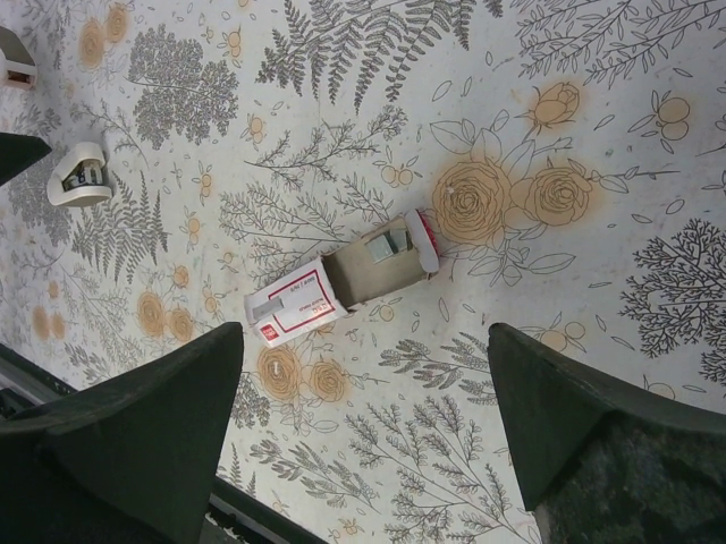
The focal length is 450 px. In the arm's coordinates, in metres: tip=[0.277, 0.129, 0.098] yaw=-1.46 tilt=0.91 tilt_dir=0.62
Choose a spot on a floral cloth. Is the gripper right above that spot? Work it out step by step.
Floral cloth: pixel (550, 130)
Where the gripper would land: (464, 296)
Error right in the picture ≈ 0.040 m
Error up in the picture ≈ 0.078 m
Picture right, in the arm's axes = (cos(yaw), sin(yaw)) = (cos(-1.46), sin(-1.46)) = (0.111, -0.994)
Picture up, in the arm's axes = (-sin(yaw), cos(yaw)) = (0.994, 0.111)
Move = error right × picture right + error up × picture up = 0.040 × (0.111, -0.994) + 0.078 × (0.994, 0.111) = (0.082, -0.031) m
Target = tip + move = (0.277, 0.129) + (0.082, -0.031) = (0.359, 0.098) m
Length of the move = √(0.082² + (-0.031)²) = 0.088 m
Lined up (within 0.02 m)? 0.088 ≥ 0.02, so no
